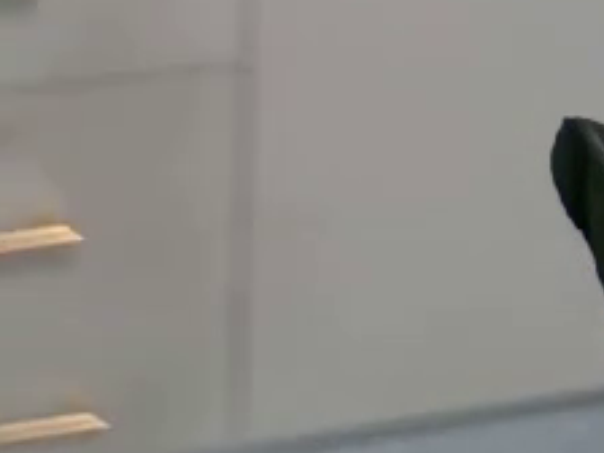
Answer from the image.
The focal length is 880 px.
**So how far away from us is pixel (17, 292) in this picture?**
68.8 cm

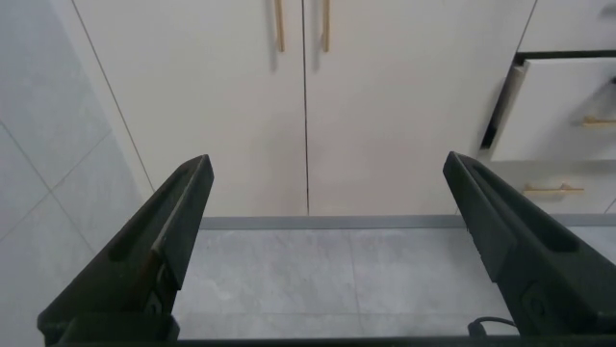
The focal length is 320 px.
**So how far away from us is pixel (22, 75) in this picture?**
50.0 cm

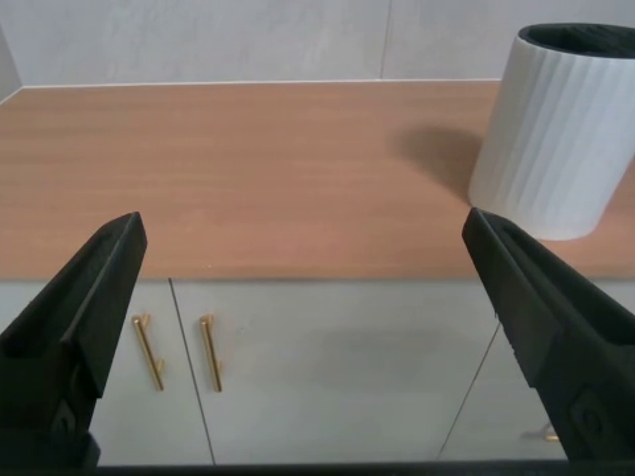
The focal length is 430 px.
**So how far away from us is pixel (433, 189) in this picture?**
59.7 cm

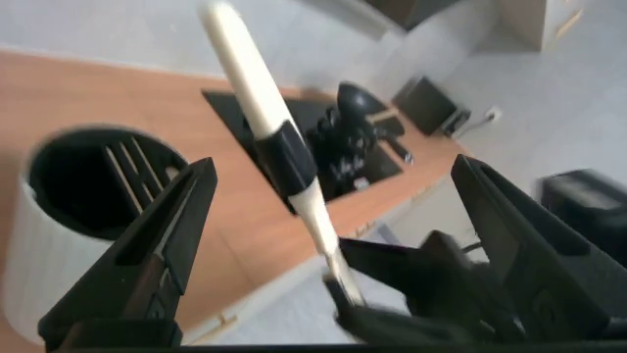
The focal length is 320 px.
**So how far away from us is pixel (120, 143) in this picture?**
30.0 cm

